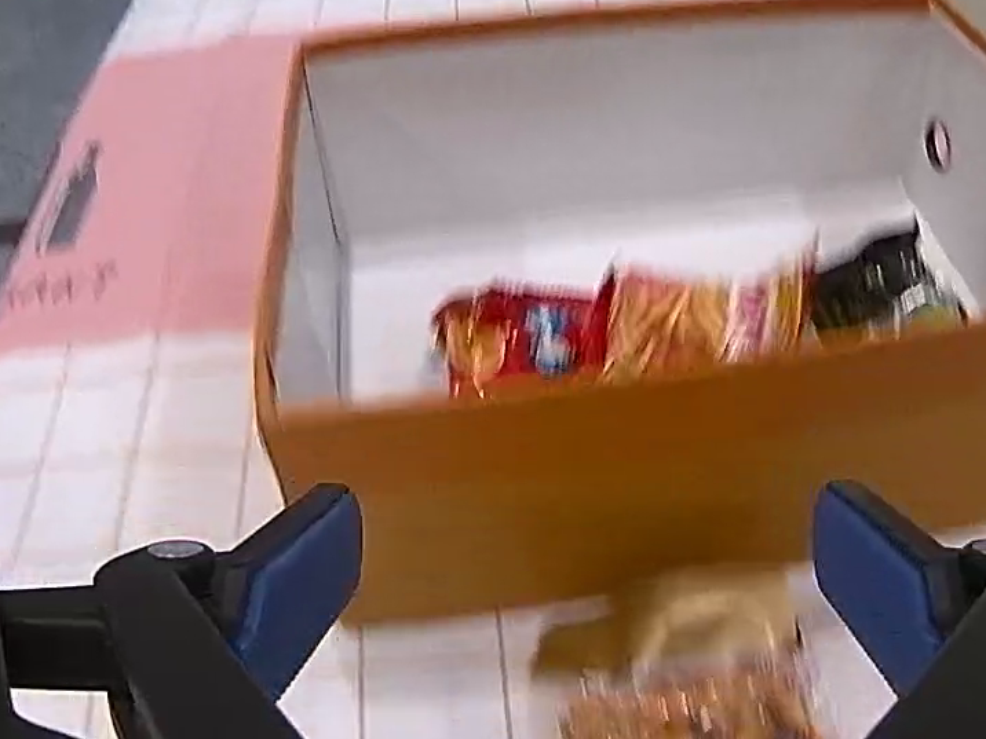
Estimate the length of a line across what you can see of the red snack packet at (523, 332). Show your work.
Real size ≈ 6.4 cm
Edge pixels: (440, 350), (607, 316)
Size in the image = sqrt((607 - 440)^2 + (350 - 316)^2) = 170 px
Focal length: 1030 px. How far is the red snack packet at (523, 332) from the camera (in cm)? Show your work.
Distance = focal length * real size / size in the image = 1030 * 6.4 / 170 = 38.8 cm
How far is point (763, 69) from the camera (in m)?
0.465
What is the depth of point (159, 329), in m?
0.446
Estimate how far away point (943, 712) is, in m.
0.072
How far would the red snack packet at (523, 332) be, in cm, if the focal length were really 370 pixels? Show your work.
Distance = focal length * real size / size in the image = 370 * 6.4 / 170 = 13.9 cm
